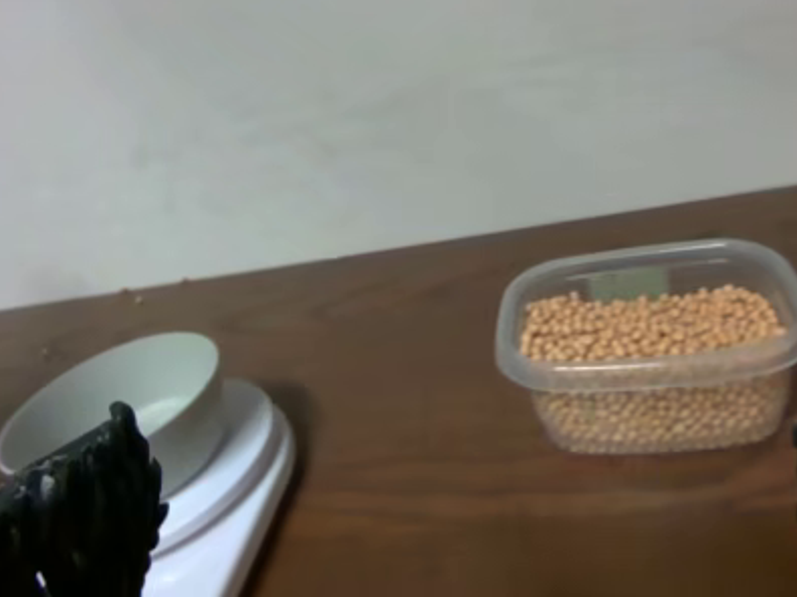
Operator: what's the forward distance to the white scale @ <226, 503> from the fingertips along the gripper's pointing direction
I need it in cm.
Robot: 17.8cm from the fingertips.
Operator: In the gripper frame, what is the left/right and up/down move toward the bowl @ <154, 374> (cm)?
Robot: The gripper should go 19.5cm to the left and 18.3cm down.
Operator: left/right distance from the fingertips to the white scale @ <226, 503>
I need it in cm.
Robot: 12.3cm to the left or so.
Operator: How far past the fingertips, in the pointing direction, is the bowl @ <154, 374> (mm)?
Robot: 264mm forward.
